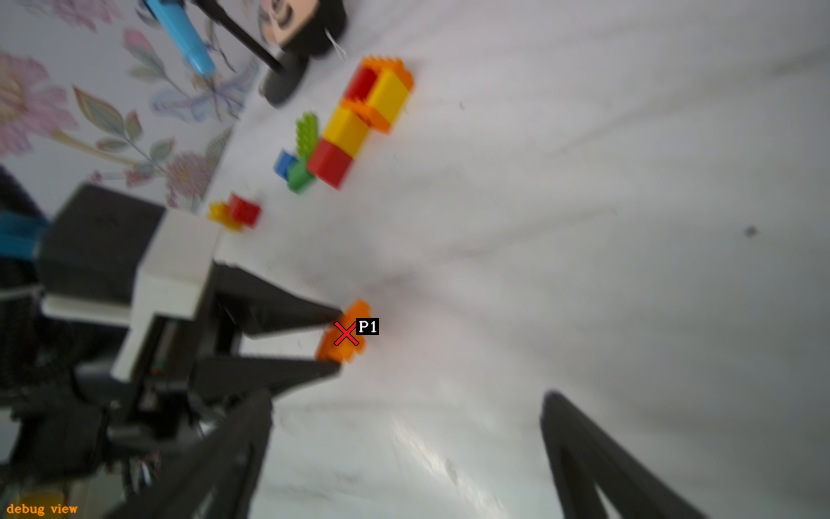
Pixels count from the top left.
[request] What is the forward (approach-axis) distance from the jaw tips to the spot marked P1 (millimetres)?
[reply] 72mm.
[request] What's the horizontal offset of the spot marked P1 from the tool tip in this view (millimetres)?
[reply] Left 37mm.
